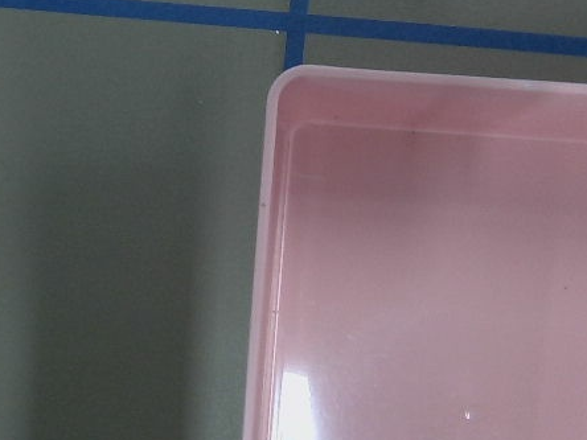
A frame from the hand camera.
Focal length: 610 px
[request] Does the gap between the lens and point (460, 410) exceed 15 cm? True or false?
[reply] True.
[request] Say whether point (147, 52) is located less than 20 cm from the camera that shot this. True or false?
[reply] False.
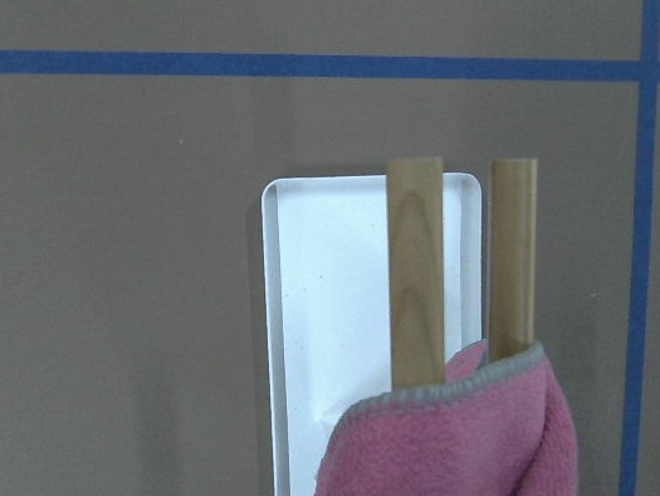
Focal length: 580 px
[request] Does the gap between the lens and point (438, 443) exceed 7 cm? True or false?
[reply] True.
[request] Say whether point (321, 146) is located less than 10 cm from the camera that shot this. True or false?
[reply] False.
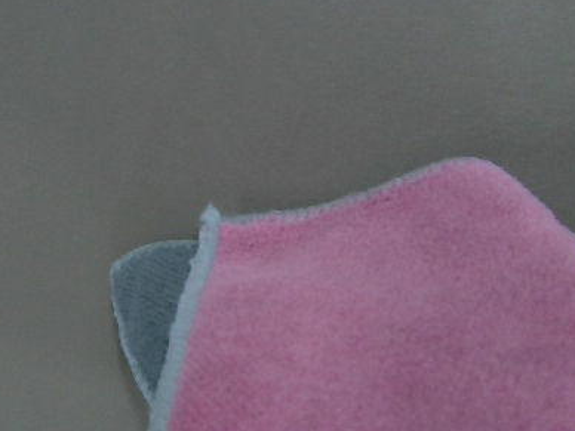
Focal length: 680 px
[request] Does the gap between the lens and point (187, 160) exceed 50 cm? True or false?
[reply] False.
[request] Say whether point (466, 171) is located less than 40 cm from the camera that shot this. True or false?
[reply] True.
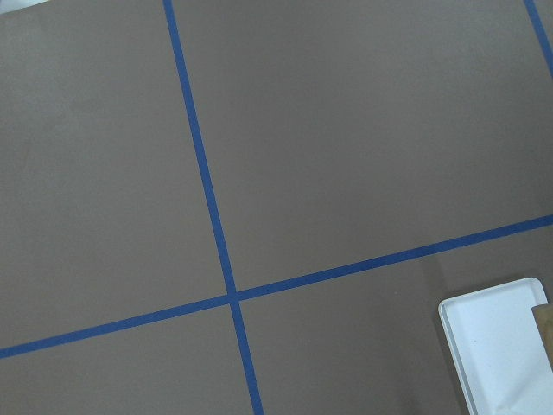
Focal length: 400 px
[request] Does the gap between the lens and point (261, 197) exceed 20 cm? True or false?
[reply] True.
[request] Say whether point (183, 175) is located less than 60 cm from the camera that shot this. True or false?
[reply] True.
